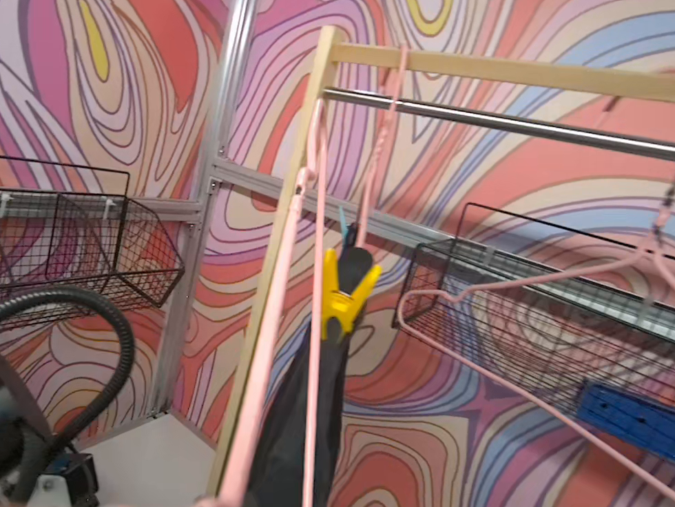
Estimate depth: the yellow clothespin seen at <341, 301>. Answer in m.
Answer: 0.248m.
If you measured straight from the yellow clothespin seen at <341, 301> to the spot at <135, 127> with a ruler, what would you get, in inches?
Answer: 21.7in.
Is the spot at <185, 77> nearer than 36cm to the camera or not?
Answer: No.
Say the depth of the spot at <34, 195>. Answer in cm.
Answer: 52.0cm.
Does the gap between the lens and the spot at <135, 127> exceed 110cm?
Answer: No.
